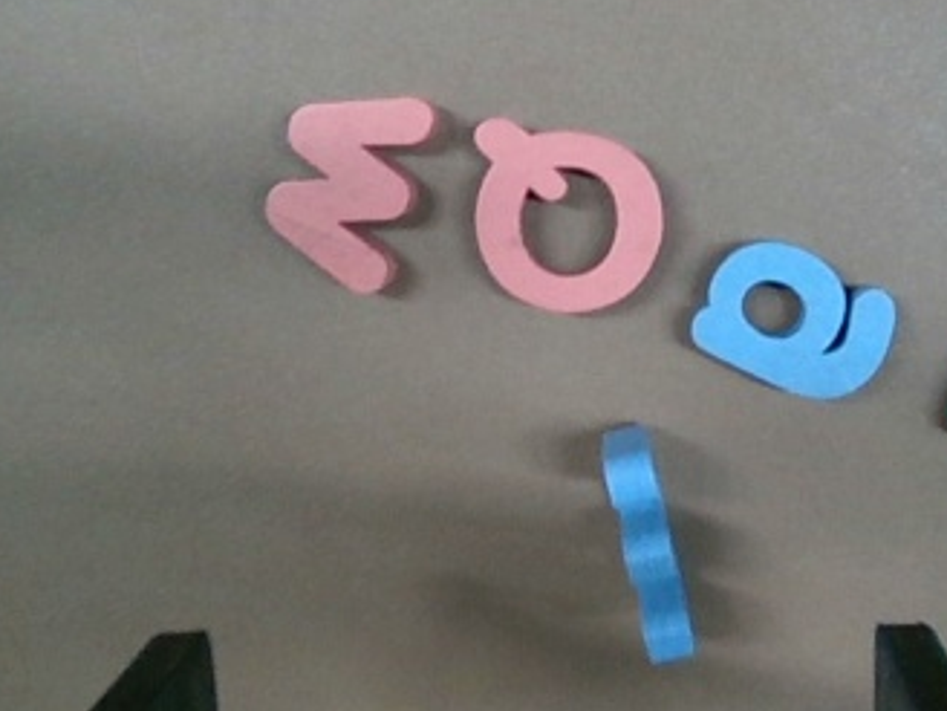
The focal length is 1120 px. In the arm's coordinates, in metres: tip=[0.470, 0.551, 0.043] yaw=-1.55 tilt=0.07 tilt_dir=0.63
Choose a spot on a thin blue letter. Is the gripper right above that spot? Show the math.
Thin blue letter: at (645, 539)
Spot straight below the gripper: (569, 549)
Error right in the picture ≈ 0.014 m
Error up in the picture ≈ 0.009 m
Picture right, in the arm's axes = (cos(yaw), sin(yaw)) = (cos(-1.55), sin(-1.55)) = (0.021, -1.000)
Picture up, in the arm's axes = (-sin(yaw), cos(yaw)) = (1.000, 0.021)
Move = error right × picture right + error up × picture up = 0.014 × (0.021, -1.000) + 0.009 × (1.000, 0.021) = (0.009, -0.014) m
New position = tip + move = (0.470, 0.551) + (0.009, -0.014) = (0.479, 0.537) m
Length of the move = √(0.009² + (-0.014)²) = 0.017 m
Lined up (within 0.02 m)? 0.017 < 0.02, so yes
